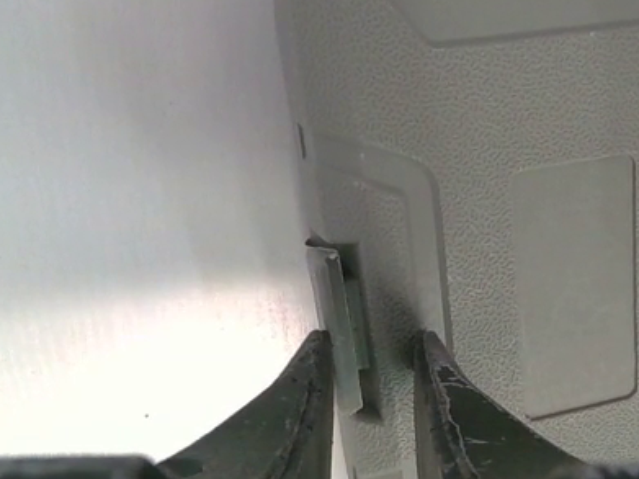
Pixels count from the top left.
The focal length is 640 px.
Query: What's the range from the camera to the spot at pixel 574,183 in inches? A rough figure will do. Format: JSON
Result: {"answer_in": 6}
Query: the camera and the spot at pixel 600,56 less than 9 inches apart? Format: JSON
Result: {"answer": true}
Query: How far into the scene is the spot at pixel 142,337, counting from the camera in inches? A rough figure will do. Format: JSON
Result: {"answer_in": 7}
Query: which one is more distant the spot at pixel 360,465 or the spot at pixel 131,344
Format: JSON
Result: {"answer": "spot at pixel 131,344"}
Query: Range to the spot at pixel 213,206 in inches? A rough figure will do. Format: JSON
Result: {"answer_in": 7}
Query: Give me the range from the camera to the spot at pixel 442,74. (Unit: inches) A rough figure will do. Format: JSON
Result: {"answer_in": 5}
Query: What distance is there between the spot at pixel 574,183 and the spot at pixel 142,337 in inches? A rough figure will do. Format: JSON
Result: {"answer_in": 5}
